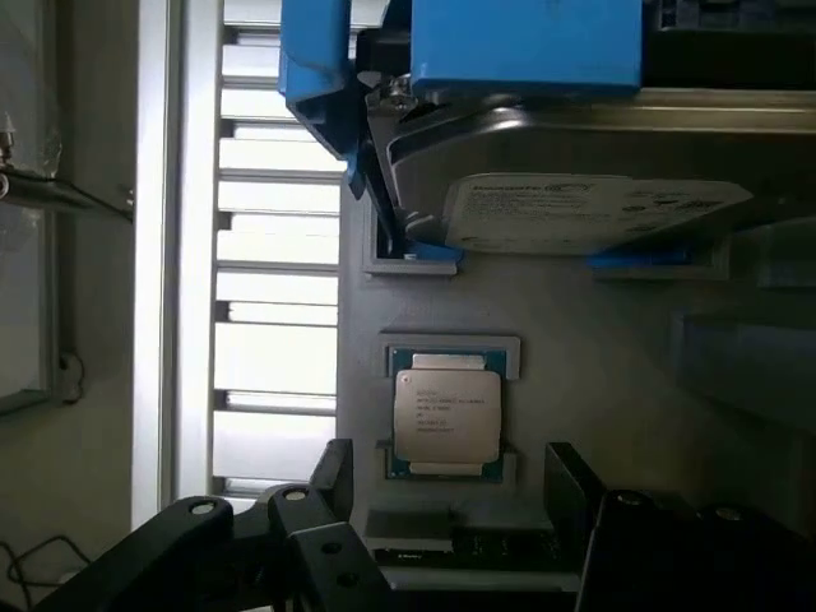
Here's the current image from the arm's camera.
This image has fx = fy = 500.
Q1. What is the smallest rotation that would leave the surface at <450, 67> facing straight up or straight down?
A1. 6°

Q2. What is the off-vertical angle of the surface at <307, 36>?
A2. 80°

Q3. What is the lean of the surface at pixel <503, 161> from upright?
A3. 2°

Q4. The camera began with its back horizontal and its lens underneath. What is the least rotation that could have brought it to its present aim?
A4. 5°

